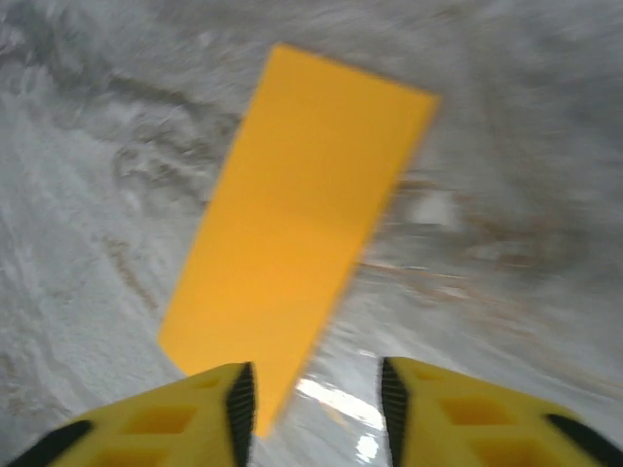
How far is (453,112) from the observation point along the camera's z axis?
171mm

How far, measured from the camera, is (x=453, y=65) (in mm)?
172

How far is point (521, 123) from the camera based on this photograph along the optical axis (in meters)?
0.159

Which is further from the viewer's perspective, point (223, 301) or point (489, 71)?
point (223, 301)

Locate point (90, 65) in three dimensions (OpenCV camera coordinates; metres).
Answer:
(-0.170, -0.128, 0.287)

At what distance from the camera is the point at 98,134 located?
28.0 centimetres

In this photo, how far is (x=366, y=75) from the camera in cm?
18.9

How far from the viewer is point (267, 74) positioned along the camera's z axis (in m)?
0.215

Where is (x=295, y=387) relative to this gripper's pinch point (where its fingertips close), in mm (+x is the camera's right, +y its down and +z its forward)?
(-10, 46, 108)

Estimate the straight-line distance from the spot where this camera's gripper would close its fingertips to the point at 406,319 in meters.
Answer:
0.094

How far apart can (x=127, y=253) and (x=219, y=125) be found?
0.367 ft

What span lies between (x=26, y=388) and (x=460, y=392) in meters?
0.370

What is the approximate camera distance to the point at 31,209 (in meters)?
0.315

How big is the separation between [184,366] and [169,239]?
8.0cm

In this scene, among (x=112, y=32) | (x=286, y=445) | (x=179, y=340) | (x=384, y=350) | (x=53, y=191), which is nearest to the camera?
(x=384, y=350)

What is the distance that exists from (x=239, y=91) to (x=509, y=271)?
17.3 cm

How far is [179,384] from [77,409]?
0.271 metres

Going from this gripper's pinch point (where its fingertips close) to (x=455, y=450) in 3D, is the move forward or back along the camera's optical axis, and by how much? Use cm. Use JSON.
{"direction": "back", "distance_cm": 3.9}

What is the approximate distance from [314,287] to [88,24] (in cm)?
27.3

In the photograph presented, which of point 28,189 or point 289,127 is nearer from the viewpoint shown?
point 289,127

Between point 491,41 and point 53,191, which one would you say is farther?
point 53,191

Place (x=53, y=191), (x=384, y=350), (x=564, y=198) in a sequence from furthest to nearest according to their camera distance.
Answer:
(x=53, y=191) → (x=384, y=350) → (x=564, y=198)

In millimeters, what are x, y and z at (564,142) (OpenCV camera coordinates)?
(101, -37, 152)

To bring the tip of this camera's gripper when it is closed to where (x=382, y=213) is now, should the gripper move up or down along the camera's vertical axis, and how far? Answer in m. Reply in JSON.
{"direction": "up", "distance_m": 0.045}

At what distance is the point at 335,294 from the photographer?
7.60 inches

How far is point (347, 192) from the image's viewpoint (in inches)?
7.52

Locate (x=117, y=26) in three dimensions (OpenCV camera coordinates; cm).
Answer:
(-14.3, -15.1, 27.5)
